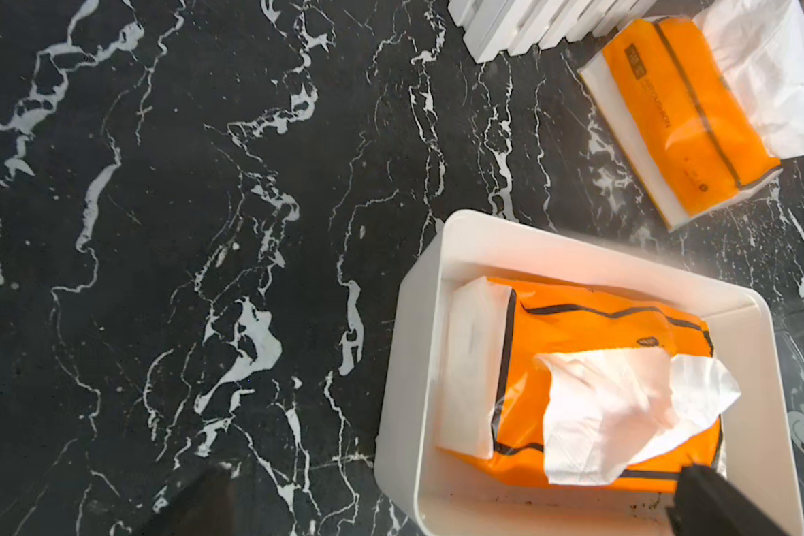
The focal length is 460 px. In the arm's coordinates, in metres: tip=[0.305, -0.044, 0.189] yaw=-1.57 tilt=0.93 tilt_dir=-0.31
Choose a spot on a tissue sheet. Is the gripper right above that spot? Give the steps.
Tissue sheet: at (633, 401)
Spot straight below the gripper: (336, 456)
Error right in the image ≈ 0.133 m
Error up in the image ≈ 0.024 m
Image right, in the arm's axes = (cos(yaw), sin(yaw)) = (cos(-1.57), sin(-1.57)) = (0.001, -1.000)
Image up, in the arm's axes = (-sin(yaw), cos(yaw)) = (1.000, 0.001)
Move = error right × image right + error up × image up = 0.133 × (0.001, -1.000) + 0.024 × (1.000, 0.001) = (0.024, -0.133) m
New position = tip + move = (0.305, -0.044) + (0.024, -0.133) = (0.329, -0.177) m
Distance to move = √(0.024² + (-0.133)²) = 0.135 m
Lined up (within 0.02 m)? 0.135 ≥ 0.02, so no
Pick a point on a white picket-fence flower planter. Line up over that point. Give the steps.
White picket-fence flower planter: at (524, 1)
Spot straight below the gripper: (336, 456)
Error right in the image ≈ 0.092 m
Error up in the image ≈ 0.276 m
Image right, in the arm's axes = (cos(yaw), sin(yaw)) = (cos(-1.57), sin(-1.57)) = (0.001, -1.000)
Image up, in the arm's axes = (-sin(yaw), cos(yaw)) = (1.000, 0.001)
Move = error right × image right + error up × image up = 0.092 × (0.001, -1.000) + 0.276 × (1.000, 0.001) = (0.276, -0.092) m
New position = tip + move = (0.305, -0.044) + (0.276, -0.092) = (0.581, -0.136) m
Distance to move = √(0.276² + (-0.092)²) = 0.291 m
Already lined up (within 0.02 m)? 0.291 ≥ 0.02, so no
